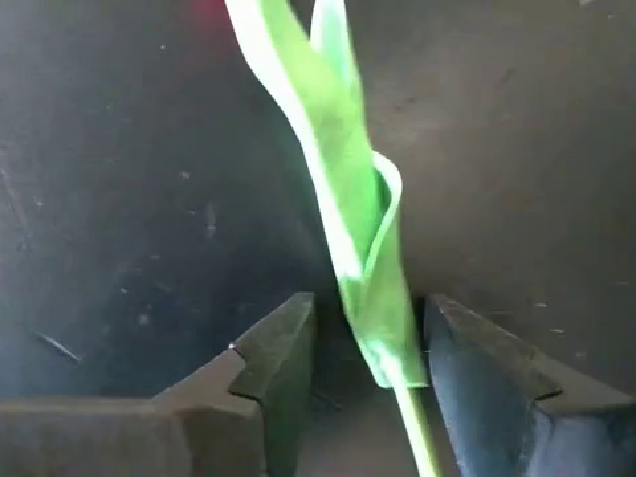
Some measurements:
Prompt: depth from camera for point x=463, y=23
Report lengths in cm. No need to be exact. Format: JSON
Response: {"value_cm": 11}

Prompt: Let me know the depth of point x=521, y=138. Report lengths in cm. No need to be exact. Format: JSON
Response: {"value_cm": 11}

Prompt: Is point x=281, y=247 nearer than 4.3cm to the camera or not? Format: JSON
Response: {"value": false}

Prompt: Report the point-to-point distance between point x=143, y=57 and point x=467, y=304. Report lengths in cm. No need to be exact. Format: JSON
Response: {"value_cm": 10}

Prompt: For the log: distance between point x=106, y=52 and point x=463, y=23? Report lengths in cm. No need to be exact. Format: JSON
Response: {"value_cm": 9}

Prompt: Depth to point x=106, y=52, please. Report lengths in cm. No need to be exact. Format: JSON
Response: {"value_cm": 11}

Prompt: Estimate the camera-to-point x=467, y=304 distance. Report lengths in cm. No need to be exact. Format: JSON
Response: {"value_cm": 11}

